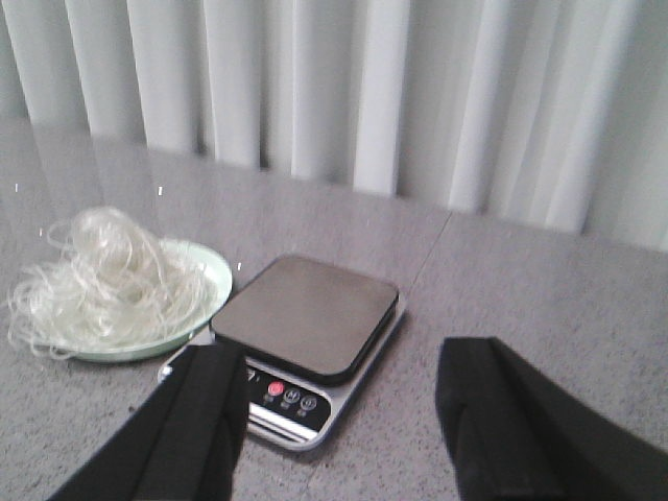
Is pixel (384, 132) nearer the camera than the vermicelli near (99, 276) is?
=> no
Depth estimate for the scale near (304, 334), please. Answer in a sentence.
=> Its depth is about 43.8 cm.
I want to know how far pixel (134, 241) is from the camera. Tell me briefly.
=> Somewhere near 48.5 cm.
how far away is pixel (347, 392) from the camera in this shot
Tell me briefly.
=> Roughly 40.1 cm from the viewpoint.
